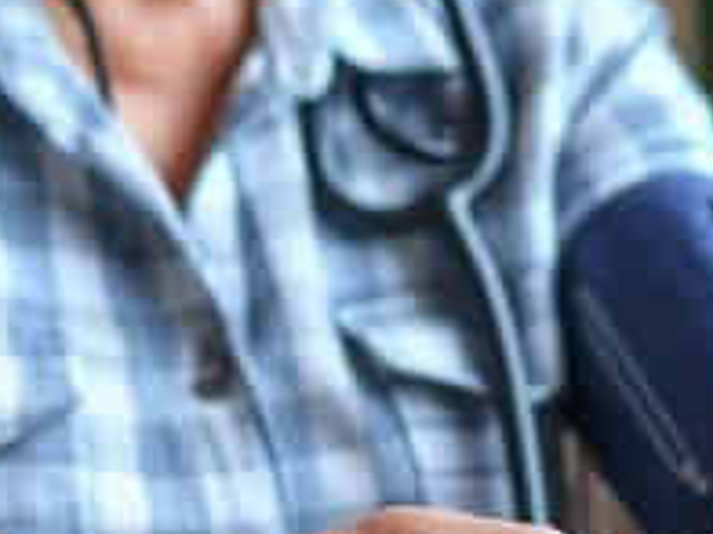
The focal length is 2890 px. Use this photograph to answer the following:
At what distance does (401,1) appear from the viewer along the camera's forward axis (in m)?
1.30

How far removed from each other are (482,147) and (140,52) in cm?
16

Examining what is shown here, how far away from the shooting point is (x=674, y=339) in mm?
1191

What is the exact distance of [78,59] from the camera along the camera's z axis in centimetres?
124

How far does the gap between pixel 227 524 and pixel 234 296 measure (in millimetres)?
99

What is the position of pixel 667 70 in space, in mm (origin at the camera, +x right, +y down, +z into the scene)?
(143, -90, 1326)

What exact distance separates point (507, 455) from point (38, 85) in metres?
0.24

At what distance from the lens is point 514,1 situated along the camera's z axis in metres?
1.31

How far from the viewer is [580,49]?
4.26ft

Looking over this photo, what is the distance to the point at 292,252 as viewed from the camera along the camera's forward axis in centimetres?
121

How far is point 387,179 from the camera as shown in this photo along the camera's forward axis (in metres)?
1.25

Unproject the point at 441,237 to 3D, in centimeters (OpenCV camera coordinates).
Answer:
(4, -1, 123)

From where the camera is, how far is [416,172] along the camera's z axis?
4.12ft

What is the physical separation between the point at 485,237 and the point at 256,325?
0.37ft

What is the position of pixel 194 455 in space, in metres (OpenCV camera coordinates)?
(-0.07, 0.08, 1.17)

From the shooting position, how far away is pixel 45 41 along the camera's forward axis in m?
1.20

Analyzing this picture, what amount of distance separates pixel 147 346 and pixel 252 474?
0.22 ft

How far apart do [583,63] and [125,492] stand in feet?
0.98
